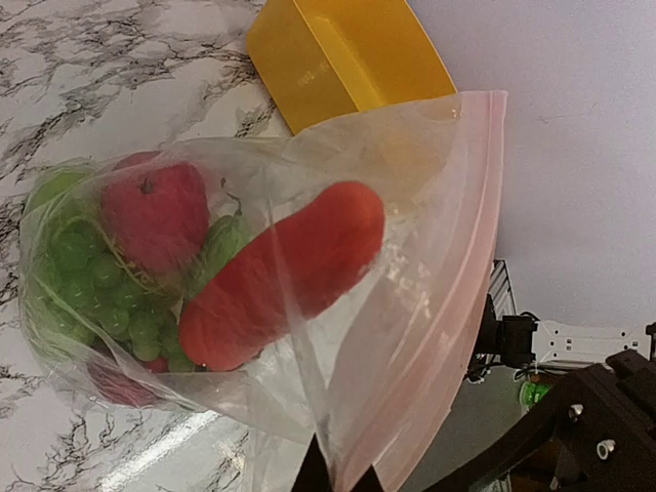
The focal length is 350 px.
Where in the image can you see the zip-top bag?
[410,174]

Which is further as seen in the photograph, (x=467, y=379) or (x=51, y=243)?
(x=467, y=379)

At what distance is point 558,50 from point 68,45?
70.1 centimetres

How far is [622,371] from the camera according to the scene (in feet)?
0.319

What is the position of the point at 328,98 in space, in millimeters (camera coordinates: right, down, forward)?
(-6, -146, 306)

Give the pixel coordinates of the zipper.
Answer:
(481, 247)

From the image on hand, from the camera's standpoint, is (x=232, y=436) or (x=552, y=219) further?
(x=552, y=219)

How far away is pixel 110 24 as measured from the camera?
0.250m

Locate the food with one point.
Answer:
(155, 215)

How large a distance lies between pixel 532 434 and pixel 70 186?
0.356 m

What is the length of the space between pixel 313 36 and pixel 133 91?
179 millimetres

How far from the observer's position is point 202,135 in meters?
0.317

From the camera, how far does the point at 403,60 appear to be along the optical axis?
0.429m

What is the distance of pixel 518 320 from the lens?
50.1cm

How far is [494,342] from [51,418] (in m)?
0.623

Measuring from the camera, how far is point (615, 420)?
0.081 metres

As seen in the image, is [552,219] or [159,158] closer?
[159,158]

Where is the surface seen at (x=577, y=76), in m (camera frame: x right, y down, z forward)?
(0.422, -0.306, 0.444)

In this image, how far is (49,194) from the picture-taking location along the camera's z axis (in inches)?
8.92

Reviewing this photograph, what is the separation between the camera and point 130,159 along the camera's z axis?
0.270 meters
